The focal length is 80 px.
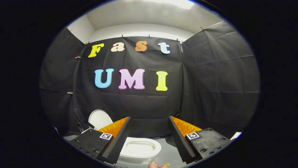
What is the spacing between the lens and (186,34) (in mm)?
1360

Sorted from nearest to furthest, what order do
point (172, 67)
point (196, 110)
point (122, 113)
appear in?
point (196, 110)
point (122, 113)
point (172, 67)

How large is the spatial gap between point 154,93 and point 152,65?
0.471 metres

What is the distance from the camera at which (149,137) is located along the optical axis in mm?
1017

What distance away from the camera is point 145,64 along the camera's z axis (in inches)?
42.44

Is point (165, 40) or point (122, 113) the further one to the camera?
point (165, 40)

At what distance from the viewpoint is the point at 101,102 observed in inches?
37.27

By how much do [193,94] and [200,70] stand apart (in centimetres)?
39.1

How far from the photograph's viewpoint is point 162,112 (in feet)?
3.481

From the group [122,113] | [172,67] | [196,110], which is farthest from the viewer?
[172,67]

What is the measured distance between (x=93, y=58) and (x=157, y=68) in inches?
45.65

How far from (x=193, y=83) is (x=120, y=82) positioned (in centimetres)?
105.0

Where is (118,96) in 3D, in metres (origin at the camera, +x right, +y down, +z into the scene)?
(-0.471, 0.186, 0.997)

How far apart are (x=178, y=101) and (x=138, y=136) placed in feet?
3.245

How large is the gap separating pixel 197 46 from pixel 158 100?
1.137 metres

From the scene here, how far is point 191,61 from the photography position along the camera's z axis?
99.0cm

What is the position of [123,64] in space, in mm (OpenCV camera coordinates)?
(-413, -353, 1029)

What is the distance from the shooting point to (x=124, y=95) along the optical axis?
100.8 centimetres

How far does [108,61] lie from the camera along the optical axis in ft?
3.245

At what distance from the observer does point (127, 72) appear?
3.383 feet

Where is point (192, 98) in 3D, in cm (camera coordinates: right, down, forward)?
(59.1, 21.8, 93.7)

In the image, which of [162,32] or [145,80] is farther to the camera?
[162,32]

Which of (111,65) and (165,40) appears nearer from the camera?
(111,65)
